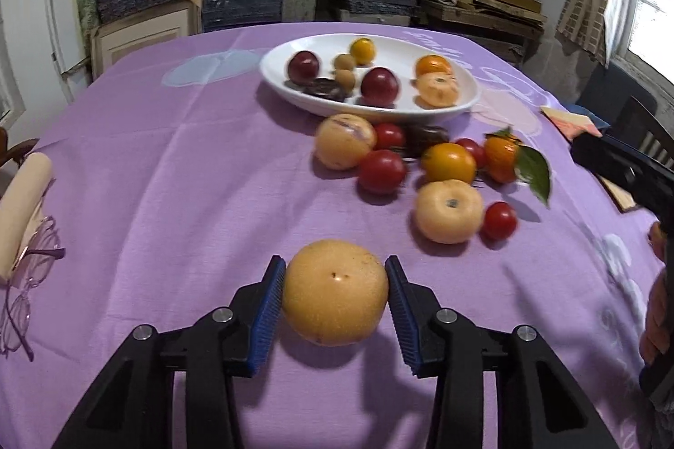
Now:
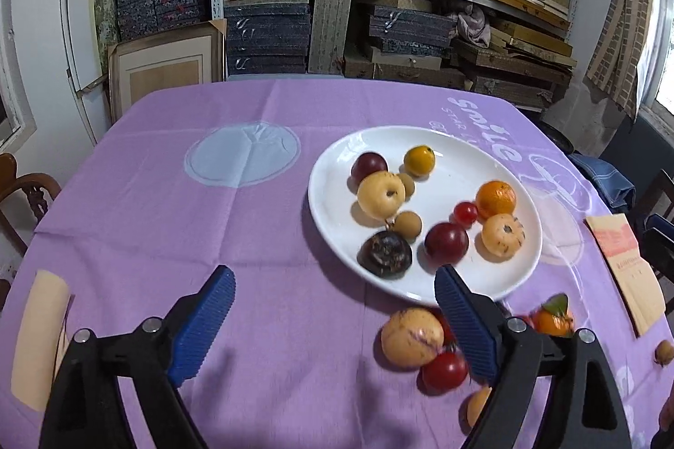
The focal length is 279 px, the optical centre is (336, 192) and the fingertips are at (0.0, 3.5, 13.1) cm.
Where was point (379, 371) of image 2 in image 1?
[316, 178]
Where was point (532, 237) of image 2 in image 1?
[468, 91]
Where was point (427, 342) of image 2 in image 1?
[350, 127]
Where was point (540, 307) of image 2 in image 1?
[486, 135]
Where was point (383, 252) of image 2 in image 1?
[319, 87]
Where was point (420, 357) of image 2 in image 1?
[347, 143]
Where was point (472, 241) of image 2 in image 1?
[409, 96]
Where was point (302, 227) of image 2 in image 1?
[256, 96]
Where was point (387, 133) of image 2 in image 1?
[336, 38]
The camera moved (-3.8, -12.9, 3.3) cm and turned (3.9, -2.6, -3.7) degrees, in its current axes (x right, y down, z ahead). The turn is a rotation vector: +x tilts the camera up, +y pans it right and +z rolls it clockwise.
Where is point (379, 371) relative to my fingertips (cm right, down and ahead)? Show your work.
Same point in image 1: (316, 178)
Lens distortion: too large to triangulate
Depth by eye ~ 17.3 cm
Right of the camera ~ 3.2 cm
Down from the camera ~ 13.2 cm
Offset = (right, down, depth) - fingertips = (3.2, 13.2, 17.3) - (0.0, 3.5, 13.1) = (3.2, 9.7, 4.2) cm
Between the fingers? no
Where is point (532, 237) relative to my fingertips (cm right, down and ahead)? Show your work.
Same point in image 1: (468, 91)
Lens distortion: too large to triangulate
Depth by eye ~ 23.9 cm
Right of the camera ~ 20.7 cm
Down from the camera ~ 4.8 cm
Offset = (right, down, depth) - fingertips = (20.7, 4.8, 23.9) - (0.0, 3.5, 13.1) = (20.7, 1.3, 10.8) cm
Between the fingers? no
